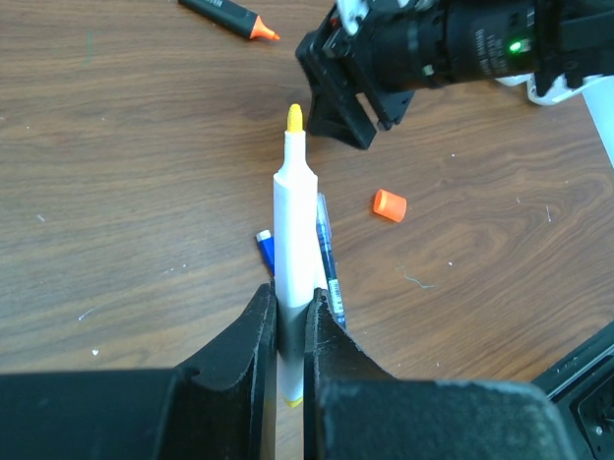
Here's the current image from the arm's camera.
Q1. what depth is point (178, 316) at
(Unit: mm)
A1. 299 mm

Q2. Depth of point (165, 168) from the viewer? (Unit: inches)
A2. 12.7 in

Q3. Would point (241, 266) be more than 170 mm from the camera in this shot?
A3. yes

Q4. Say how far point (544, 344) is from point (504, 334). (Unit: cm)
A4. 7.2 cm

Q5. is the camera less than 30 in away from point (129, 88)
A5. yes

